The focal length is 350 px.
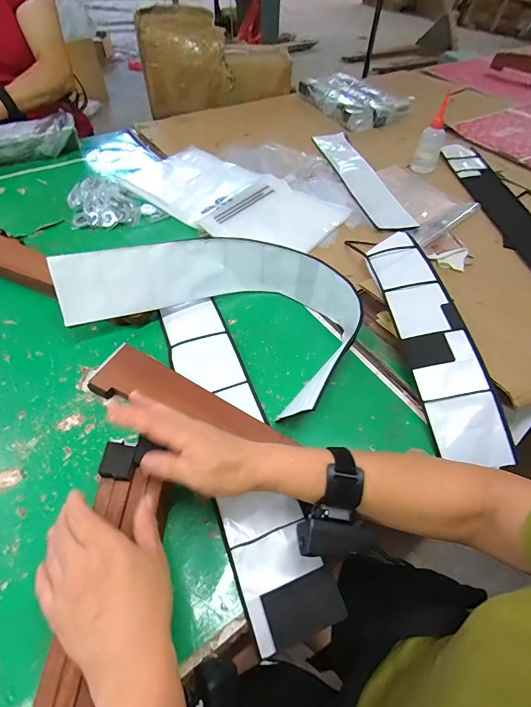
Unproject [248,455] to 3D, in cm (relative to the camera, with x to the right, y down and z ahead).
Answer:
(-1.6, 9.7, 33.0)

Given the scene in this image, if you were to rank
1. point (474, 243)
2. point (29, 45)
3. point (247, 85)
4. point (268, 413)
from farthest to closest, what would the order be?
point (247, 85), point (29, 45), point (474, 243), point (268, 413)

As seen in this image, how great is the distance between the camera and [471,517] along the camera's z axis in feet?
1.018

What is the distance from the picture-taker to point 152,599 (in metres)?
0.274

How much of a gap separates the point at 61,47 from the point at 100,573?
1.197 metres

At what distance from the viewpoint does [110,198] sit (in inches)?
29.66

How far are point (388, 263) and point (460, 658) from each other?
586 mm

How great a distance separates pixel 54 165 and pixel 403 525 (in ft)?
3.517

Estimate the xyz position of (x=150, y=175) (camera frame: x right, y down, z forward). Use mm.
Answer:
(-304, -469, 917)

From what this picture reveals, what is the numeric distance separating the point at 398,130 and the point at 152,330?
85.6cm

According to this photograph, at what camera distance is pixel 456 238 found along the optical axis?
734 mm

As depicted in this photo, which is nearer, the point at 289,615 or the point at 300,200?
the point at 289,615

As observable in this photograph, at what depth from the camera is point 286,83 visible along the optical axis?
1214mm

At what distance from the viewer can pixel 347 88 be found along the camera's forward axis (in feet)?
3.969

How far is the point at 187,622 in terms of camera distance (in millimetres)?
344

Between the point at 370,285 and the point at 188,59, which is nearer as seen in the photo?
the point at 370,285

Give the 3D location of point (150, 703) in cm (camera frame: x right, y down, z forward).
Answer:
(-7.7, 23.4, 23.3)

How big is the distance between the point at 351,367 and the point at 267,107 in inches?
38.70

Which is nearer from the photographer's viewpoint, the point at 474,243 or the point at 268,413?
the point at 268,413

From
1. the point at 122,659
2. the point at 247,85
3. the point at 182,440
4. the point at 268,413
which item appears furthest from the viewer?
the point at 247,85

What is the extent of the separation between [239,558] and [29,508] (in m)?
0.247

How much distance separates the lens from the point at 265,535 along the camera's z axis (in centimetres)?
38.9

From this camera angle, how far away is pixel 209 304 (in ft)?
2.007
